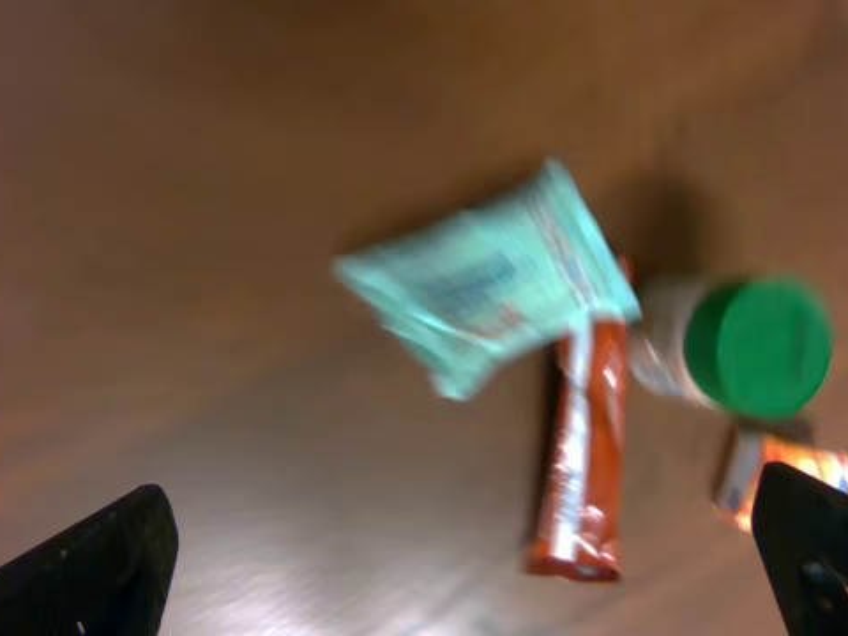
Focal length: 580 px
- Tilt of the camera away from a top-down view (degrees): 13 deg
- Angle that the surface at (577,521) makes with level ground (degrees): 6 deg
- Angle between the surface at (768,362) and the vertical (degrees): 89 deg
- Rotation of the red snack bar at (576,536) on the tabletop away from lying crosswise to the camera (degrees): 90 deg
